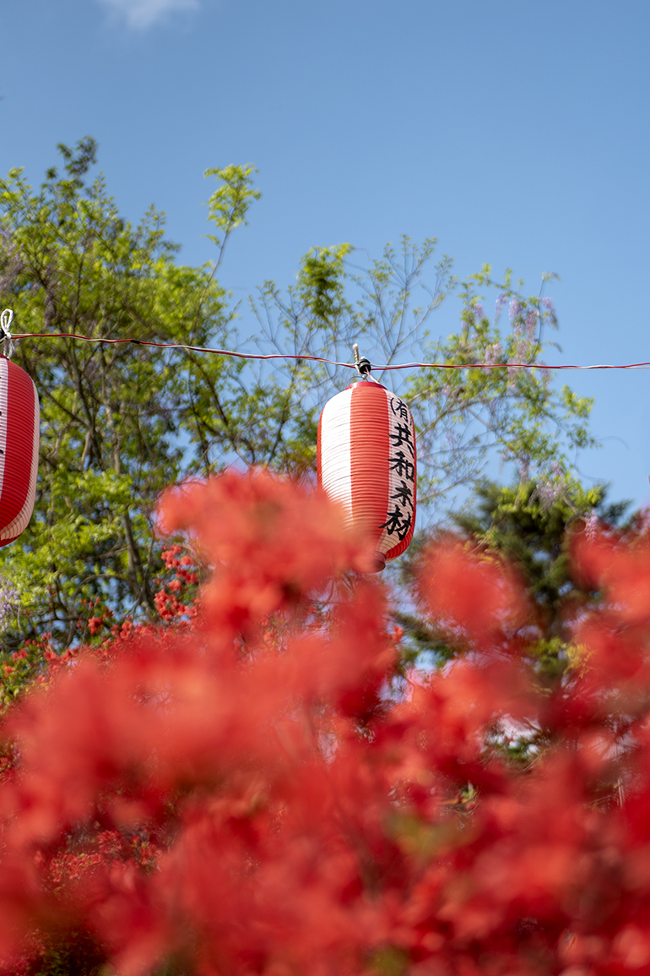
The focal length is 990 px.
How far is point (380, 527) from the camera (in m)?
2.431
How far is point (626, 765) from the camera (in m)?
1.459
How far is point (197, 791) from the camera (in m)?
1.452
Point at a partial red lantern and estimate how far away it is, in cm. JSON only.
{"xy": [371, 465], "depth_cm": 245.5}
